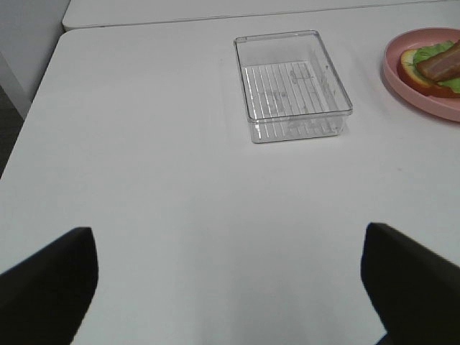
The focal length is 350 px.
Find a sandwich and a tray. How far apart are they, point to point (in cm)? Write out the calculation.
Sandwich: pixel (434, 68), depth ≈ 50.7 cm
Tray: pixel (292, 85), depth ≈ 55.5 cm
Offset in the image plane ≈ 19.2 cm
Depth offset = 55.5 - 50.7 = 4.8 cm
Total distance = sqrt(offset in the image plane^2 + depth offset^2) = sqrt(19.2^2 + 4.8^2) = 19.8 cm
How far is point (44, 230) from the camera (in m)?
0.406
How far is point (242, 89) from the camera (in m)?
0.550
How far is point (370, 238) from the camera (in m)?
0.115
